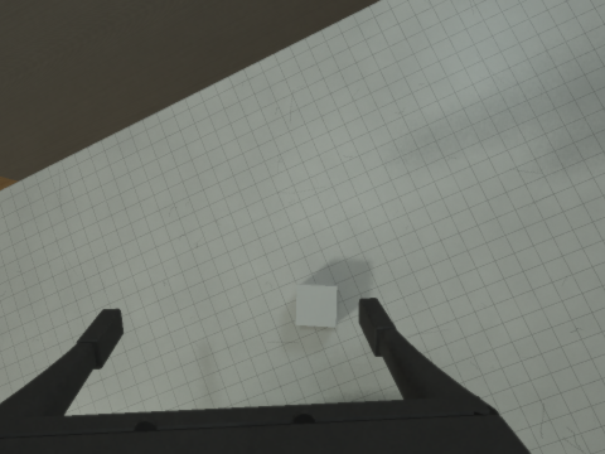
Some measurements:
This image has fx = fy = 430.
A straight line from the point at (378, 267) to the block at (316, 304) would be 50mm long.
The segment joining the point at (257, 305) and the point at (506, 23) has a length of 244mm.
The point at (110, 148) is at a depth of 315mm.
The block at (316, 304) is at a depth of 262mm.
The point at (517, 406) sits 266mm from the camera.
